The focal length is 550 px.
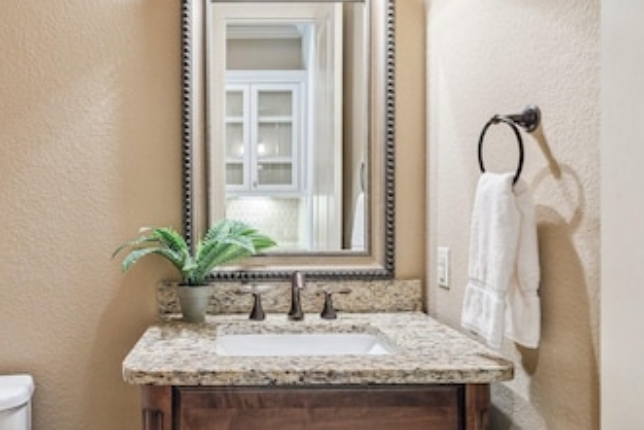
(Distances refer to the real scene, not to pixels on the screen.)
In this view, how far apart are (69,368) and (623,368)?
150 cm

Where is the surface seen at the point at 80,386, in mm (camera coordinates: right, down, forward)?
(-775, 549, 1653)

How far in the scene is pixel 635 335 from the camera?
2.39ft

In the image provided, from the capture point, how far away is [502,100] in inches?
53.3

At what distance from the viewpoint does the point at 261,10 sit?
1.74m

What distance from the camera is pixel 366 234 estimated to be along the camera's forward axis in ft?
5.99

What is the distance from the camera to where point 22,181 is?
1.60m

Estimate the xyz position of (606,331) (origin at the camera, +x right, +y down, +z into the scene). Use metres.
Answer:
(0.36, 0.15, 0.79)

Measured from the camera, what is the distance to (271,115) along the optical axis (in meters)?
1.75

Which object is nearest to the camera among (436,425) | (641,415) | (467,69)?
(641,415)

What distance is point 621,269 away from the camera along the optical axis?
76 cm

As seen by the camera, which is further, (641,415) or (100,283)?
(100,283)

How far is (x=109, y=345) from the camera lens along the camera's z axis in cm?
167

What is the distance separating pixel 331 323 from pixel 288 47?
0.88 m

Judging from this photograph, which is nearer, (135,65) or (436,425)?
(436,425)

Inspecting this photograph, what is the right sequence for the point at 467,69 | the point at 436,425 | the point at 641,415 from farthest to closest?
1. the point at 467,69
2. the point at 436,425
3. the point at 641,415

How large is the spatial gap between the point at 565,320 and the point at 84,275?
4.32 ft

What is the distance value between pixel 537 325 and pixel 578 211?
0.25 metres

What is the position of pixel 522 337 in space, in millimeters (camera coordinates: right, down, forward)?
(392, 248, 1198)

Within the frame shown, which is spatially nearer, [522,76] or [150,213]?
[522,76]

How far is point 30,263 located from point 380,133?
1.20 metres

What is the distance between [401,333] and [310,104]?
0.75 m

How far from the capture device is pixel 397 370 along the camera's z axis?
1.21 metres
